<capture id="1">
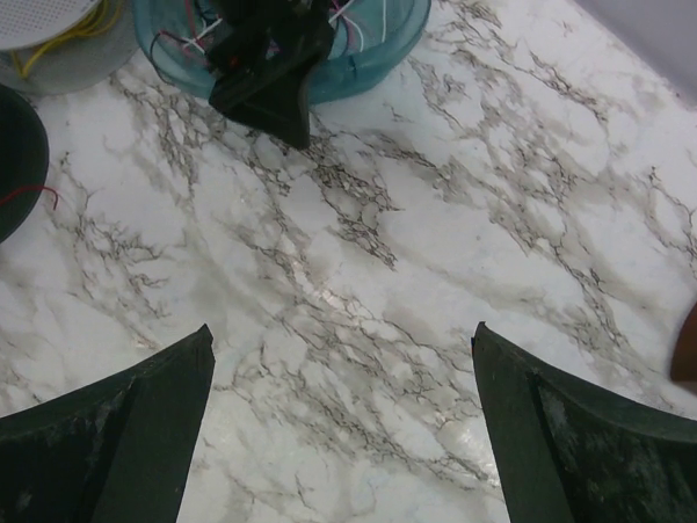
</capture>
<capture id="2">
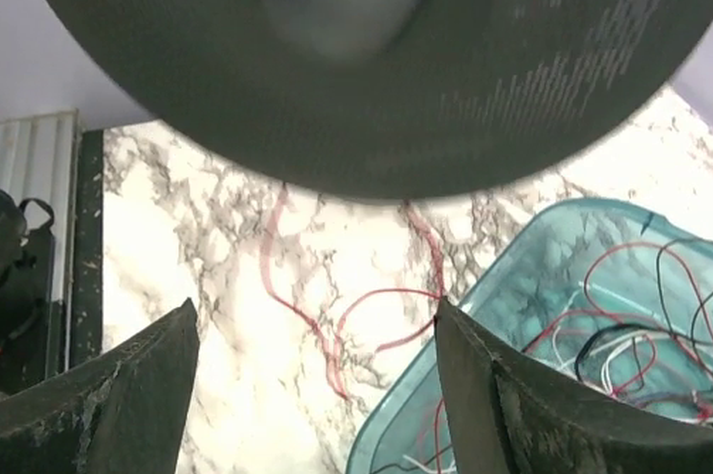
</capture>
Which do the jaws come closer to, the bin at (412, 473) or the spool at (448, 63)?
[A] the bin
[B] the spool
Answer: B
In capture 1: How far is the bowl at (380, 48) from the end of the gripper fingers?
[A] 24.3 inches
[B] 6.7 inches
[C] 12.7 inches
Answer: C
